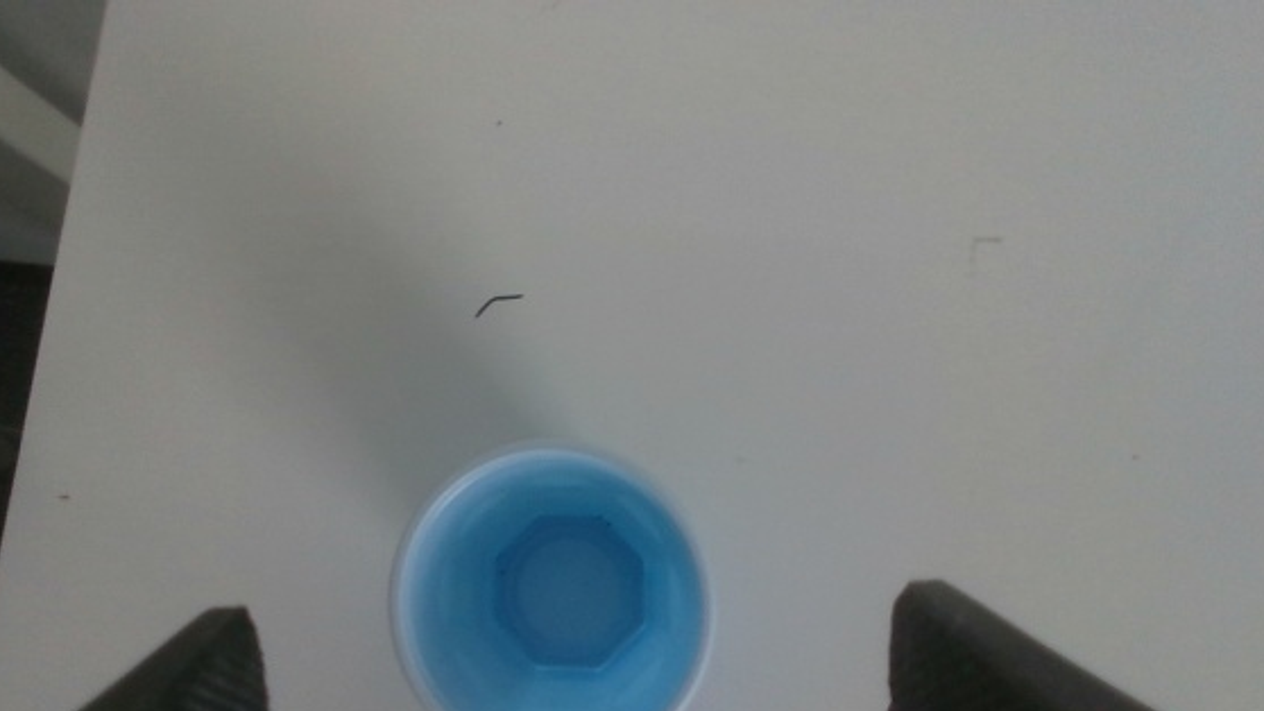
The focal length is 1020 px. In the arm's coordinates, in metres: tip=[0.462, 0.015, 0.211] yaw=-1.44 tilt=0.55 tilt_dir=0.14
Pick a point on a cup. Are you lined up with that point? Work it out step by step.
Cup: pixel (549, 601)
Spot straight below the gripper: (580, 632)
Offset right in the picture: about -0.010 m
Offset up in the picture: about 0.009 m
Picture right, in the arm's axes = (cos(yaw), sin(yaw)) = (cos(-1.44), sin(-1.44)) = (0.130, -0.991)
Picture up, in the arm's axes = (-sin(yaw), cos(yaw)) = (0.991, 0.130)
Move = offset right * picture right + offset up * picture up = -0.010 * (0.130, -0.991) + 0.009 * (0.991, 0.130) = (0.008, 0.011) m
New position = tip + move = (0.462, 0.015) + (0.008, 0.011) = (0.470, 0.026) m
Distance to move = sqrt(0.008^2 + 0.011^2) = 0.014 m
Lined up (within 0.02 m)? 0.014 < 0.02, so yes
